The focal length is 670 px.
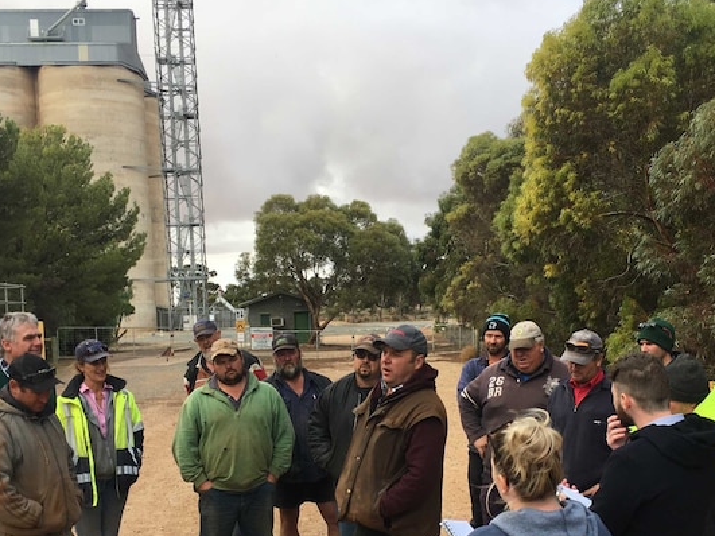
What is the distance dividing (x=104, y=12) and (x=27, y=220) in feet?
146

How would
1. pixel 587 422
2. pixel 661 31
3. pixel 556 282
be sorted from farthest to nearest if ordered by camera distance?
pixel 556 282
pixel 661 31
pixel 587 422

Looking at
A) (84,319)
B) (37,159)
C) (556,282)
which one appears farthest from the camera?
(84,319)

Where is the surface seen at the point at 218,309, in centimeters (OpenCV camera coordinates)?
(-1113, 337, 5550)

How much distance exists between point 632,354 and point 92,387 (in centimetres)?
337

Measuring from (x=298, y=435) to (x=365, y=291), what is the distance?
31.9 meters

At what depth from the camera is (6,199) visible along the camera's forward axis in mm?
22221

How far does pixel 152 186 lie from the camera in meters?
63.8

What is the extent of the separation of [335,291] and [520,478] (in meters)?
35.7

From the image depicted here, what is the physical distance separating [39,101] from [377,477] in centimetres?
6288

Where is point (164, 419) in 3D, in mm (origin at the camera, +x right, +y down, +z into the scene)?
(-3777, 3012, 13601)

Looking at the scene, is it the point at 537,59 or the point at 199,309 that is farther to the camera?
the point at 199,309

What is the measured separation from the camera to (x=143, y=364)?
2728 cm

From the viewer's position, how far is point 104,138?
56.6 meters

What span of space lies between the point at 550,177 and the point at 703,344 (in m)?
5.23

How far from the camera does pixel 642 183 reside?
13.4m

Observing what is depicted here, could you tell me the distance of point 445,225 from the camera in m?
32.7

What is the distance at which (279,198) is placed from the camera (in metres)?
38.9

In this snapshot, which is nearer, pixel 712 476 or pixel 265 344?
pixel 712 476

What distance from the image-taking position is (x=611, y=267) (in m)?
14.7

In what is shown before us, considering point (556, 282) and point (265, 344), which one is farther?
point (265, 344)

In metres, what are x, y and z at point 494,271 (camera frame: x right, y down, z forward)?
(5.20, 0.13, 24.67)

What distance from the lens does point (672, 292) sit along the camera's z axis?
1189cm
